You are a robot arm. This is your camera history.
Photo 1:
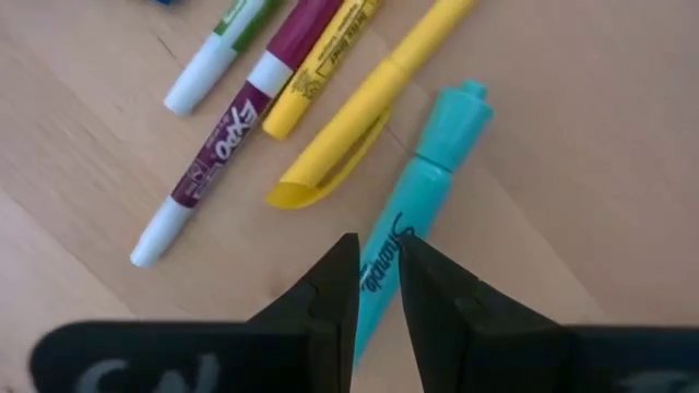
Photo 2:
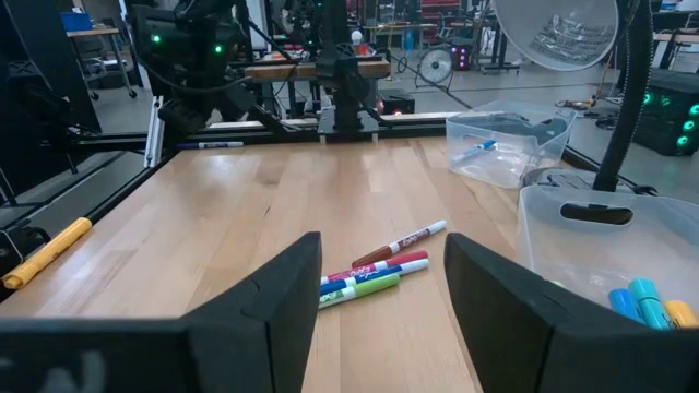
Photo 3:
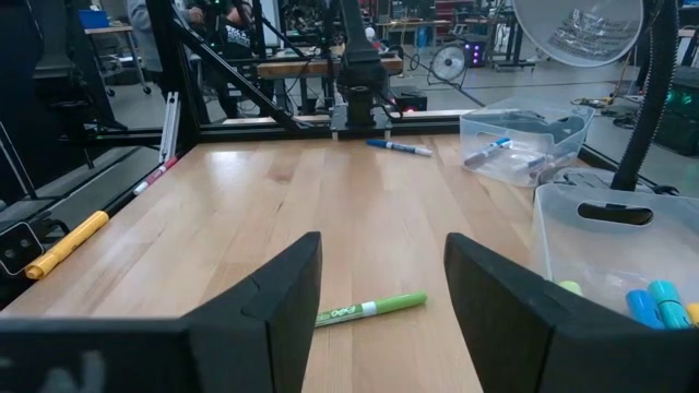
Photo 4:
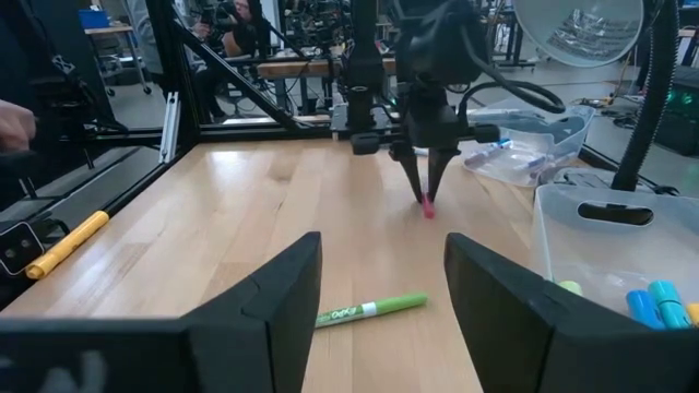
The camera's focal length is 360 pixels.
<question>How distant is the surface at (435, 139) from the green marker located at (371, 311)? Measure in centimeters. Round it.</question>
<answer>Roughly 20 centimetres.</answer>
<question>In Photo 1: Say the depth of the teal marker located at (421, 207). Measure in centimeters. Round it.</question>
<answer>It's 11 centimetres away.</answer>
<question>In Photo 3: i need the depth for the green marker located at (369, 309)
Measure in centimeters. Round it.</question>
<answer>The depth is 30 centimetres.</answer>
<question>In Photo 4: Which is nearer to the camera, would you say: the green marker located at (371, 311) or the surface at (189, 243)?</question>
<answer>The green marker located at (371, 311).</answer>
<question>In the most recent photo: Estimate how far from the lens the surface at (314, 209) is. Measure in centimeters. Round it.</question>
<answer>The surface at (314, 209) sits about 49 centimetres away.</answer>
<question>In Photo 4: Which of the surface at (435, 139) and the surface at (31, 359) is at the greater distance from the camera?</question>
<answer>It's the surface at (435, 139).</answer>
